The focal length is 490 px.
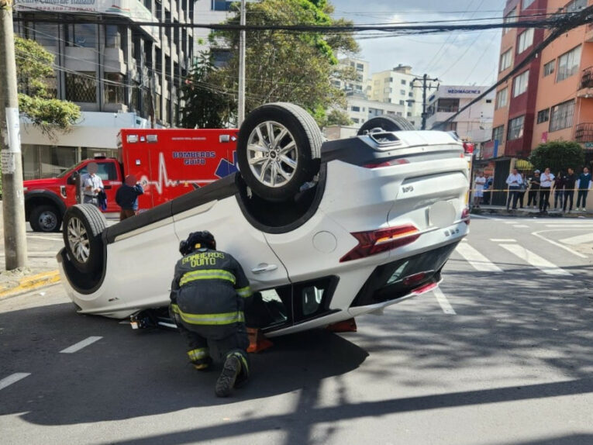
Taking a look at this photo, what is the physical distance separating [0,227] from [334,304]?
30.7ft

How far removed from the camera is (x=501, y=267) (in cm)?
849

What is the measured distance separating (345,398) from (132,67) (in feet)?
101

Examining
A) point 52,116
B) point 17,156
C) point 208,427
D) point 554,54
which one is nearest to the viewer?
point 208,427

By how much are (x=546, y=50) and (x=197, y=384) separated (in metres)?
33.7

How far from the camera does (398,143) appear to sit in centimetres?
351

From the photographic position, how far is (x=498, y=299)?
6.28 metres

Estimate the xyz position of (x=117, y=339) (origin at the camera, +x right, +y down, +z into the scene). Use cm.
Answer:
(-176, 116, 492)

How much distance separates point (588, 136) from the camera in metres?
25.0

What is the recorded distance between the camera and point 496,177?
123ft

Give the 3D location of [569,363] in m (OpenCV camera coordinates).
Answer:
(2.36, 1.22, 4.09)

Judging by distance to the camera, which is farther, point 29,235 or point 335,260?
point 29,235

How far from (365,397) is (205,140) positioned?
35.9ft

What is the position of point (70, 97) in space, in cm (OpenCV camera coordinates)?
(-1309, -729, 2912)

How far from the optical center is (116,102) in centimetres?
2975

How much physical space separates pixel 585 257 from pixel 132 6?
28306 millimetres

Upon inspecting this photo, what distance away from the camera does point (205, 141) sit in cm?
1347

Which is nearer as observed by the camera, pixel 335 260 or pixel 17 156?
pixel 335 260

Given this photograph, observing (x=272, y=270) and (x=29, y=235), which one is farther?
(x=29, y=235)

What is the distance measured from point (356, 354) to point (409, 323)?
1103mm

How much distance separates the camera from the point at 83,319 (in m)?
5.63

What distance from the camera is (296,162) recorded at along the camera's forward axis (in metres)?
3.63

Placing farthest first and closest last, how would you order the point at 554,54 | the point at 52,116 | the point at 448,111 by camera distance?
1. the point at 448,111
2. the point at 554,54
3. the point at 52,116
